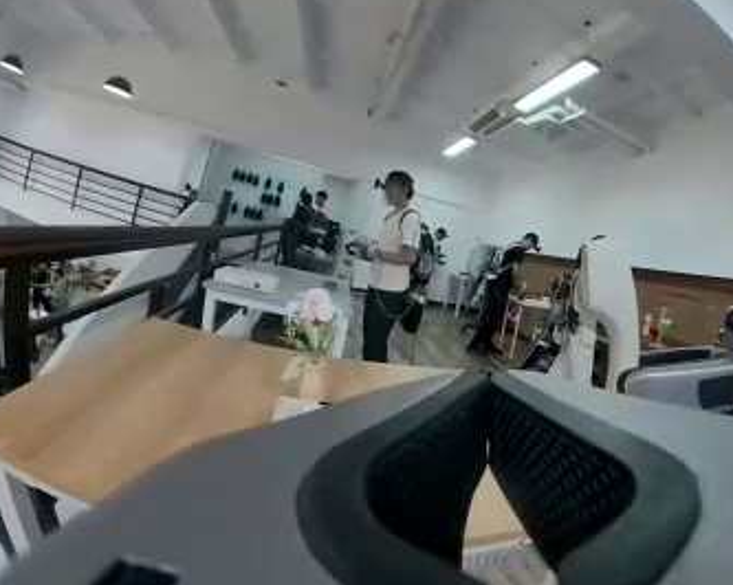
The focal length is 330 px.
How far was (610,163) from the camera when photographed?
10.097 feet

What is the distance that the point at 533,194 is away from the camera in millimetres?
4732

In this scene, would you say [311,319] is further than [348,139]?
No

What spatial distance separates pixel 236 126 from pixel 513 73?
5210mm

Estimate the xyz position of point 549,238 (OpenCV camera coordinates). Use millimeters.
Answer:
(2606, -711, 4268)

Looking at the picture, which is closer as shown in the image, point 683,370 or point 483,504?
point 683,370

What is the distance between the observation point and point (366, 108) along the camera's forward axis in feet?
18.992

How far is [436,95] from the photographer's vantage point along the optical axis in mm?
4345

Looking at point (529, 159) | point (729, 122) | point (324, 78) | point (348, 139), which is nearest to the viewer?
point (729, 122)

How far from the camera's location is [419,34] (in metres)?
2.796

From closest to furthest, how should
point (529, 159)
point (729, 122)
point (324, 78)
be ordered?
1. point (729, 122)
2. point (529, 159)
3. point (324, 78)

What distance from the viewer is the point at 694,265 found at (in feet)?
6.810

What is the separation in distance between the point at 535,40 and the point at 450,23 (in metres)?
0.938

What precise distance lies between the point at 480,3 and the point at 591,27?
41.79 inches

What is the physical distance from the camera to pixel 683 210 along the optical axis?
7.050 feet

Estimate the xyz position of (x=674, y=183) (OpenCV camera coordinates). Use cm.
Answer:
(299.3, -95.9, 222.1)

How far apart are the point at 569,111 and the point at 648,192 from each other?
52.57 inches

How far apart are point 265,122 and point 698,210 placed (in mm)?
6926

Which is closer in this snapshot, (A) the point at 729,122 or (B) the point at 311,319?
(B) the point at 311,319

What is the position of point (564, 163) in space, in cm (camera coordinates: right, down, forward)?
(282.0, -182.2, 396.7)

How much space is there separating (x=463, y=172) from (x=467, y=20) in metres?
3.518

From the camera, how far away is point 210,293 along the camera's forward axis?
180.6 centimetres

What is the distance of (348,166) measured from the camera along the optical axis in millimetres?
6038
